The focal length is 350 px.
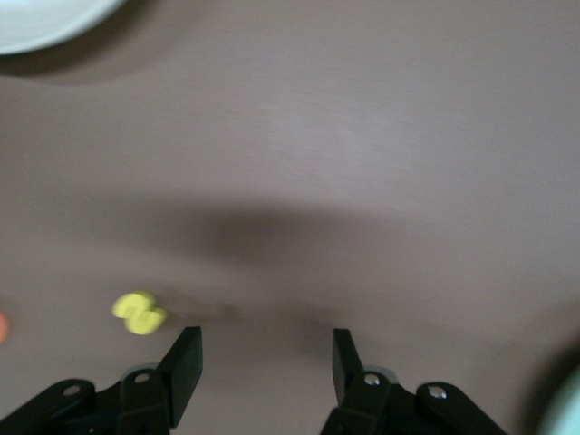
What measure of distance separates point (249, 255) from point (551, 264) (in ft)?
0.572

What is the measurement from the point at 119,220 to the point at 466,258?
20.3 centimetres

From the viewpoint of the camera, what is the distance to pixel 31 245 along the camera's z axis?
208 millimetres

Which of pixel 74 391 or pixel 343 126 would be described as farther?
pixel 343 126

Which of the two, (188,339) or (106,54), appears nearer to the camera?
(188,339)

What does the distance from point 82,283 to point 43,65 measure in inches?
5.00

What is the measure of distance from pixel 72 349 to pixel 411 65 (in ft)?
0.856

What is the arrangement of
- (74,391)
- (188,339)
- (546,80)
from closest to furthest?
(74,391)
(188,339)
(546,80)

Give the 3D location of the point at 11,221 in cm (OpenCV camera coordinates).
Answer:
(-16.7, 0.2, 20.7)

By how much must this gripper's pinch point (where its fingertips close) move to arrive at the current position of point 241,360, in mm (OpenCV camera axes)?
(-20, 26, 48)

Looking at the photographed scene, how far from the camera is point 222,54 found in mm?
194

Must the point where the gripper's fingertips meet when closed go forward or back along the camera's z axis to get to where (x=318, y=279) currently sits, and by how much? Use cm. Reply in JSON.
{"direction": "forward", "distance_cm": 4.1}

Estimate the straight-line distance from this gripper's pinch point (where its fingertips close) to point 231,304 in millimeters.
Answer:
52

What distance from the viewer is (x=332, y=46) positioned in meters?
0.192

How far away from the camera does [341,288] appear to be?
0.673 feet

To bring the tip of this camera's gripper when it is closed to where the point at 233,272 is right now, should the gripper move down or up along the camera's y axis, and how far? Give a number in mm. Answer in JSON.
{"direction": "up", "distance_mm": 28}

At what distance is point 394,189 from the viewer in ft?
0.652

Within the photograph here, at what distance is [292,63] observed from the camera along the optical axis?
193 millimetres

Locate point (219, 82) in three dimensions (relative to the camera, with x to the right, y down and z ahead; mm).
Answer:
(-41, -77, 195)

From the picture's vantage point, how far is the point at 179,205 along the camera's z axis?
0.203 m

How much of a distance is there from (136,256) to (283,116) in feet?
0.389

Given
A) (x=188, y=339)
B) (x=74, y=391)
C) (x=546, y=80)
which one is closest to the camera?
(x=74, y=391)

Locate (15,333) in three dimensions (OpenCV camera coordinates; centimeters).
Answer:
(-17.0, 7.0, 21.4)

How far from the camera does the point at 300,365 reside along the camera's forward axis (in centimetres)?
21.1

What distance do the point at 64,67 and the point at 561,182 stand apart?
0.288 meters

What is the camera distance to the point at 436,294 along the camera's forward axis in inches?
8.03
